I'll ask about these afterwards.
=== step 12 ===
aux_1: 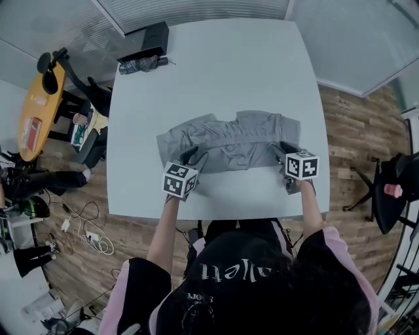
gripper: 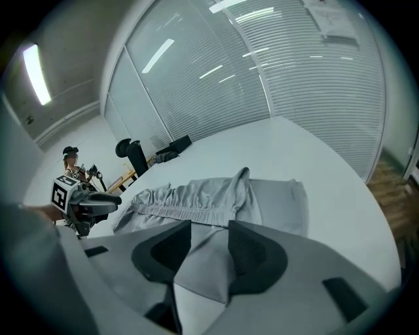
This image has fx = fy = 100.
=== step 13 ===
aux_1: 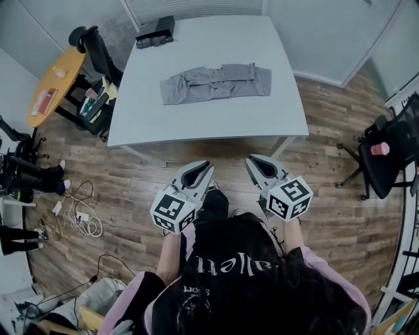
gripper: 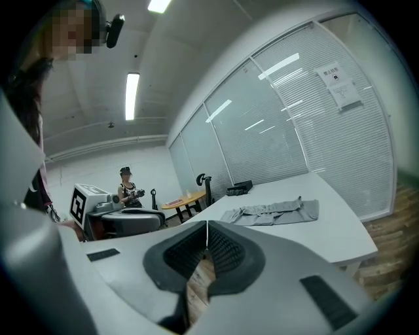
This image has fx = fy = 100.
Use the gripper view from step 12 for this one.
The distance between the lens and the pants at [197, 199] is one hundred eighty-seven millimetres.
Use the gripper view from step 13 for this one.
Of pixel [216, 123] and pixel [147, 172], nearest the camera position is pixel [216, 123].
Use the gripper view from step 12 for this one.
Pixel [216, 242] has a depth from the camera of one hundred thirteen millimetres.
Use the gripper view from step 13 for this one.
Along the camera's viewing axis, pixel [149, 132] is two thousand eight hundred seven millimetres out.
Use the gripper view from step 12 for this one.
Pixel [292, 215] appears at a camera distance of one hundred three millimetres.
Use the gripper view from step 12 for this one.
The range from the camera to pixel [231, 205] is one hundred forty-six millimetres.
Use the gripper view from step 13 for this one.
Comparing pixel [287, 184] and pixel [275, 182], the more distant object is pixel [275, 182].
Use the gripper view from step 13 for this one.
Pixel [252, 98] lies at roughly one thousand thirty-one millimetres from the camera.
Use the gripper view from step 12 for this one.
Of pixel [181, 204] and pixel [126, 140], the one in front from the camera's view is pixel [181, 204].
